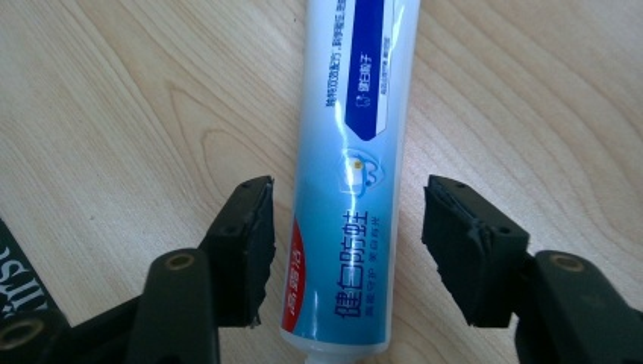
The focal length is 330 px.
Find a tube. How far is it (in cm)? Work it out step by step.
Pixel: (357, 137)
Edges: (295, 176), (398, 185)
Size in pixels = sqrt((398 - 295)^2 + (185 - 176)^2) = 103 px
Physical size: about 3.6 cm
Depth = focal length * physical size / size in pixels = 330 * 3.6 / 103 = 11.5 cm
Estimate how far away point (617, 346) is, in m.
0.05
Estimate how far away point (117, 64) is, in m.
0.16
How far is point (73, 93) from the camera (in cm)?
16.2
